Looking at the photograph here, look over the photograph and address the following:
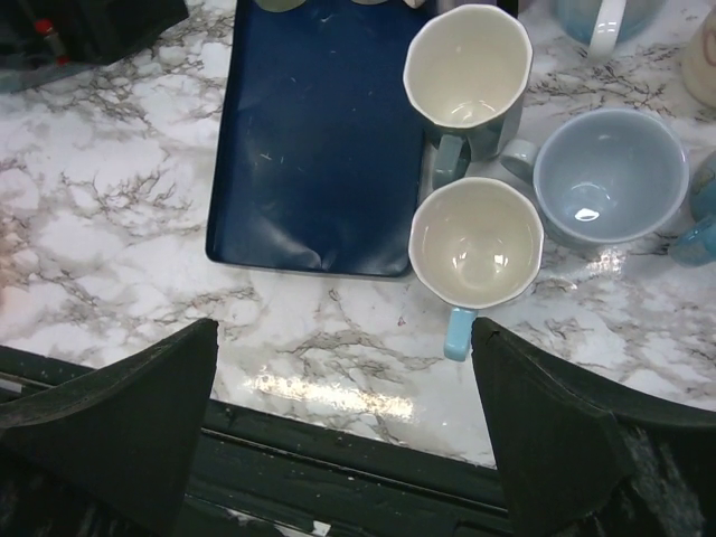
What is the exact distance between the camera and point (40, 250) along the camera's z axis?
53.3cm

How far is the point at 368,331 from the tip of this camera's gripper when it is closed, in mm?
258

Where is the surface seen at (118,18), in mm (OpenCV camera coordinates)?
(-126, -131, 226)

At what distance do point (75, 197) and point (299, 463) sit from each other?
1.340 ft

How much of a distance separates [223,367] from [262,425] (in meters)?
0.071

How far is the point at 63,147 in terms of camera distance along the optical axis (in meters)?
0.537

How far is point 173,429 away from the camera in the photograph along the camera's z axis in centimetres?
11.4

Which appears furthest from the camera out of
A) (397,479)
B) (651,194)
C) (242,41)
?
(242,41)

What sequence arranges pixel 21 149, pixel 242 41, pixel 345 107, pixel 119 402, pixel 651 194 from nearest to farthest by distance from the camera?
1. pixel 119 402
2. pixel 651 194
3. pixel 345 107
4. pixel 242 41
5. pixel 21 149

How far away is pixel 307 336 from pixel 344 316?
0.138 feet

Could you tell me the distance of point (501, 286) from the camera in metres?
0.351

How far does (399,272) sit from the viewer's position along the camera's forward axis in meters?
0.396

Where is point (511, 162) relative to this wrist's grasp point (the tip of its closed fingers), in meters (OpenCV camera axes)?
(0.111, -0.095, 0.156)

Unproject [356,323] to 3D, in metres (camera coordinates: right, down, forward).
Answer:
(-0.004, 0.049, 0.408)

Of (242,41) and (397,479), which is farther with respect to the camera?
(242,41)

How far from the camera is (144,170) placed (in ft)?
1.625

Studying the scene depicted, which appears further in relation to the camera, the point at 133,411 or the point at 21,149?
the point at 21,149

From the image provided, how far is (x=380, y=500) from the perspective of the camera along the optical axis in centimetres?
38.9

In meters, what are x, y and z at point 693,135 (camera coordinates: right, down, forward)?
(0.260, -0.106, 0.340)

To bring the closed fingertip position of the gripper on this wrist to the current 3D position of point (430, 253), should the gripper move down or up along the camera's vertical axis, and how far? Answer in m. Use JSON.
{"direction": "up", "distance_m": 0.031}

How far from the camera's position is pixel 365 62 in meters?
0.426

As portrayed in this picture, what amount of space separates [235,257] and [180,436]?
0.345 meters

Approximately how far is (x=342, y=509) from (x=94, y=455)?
36.8cm

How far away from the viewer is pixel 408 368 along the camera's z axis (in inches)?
15.37

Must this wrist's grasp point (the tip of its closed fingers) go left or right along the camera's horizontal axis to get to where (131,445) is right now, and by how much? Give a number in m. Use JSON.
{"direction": "left", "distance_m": 0.043}

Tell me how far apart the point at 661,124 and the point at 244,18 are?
41.6 centimetres

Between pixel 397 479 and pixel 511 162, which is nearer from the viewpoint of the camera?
pixel 511 162
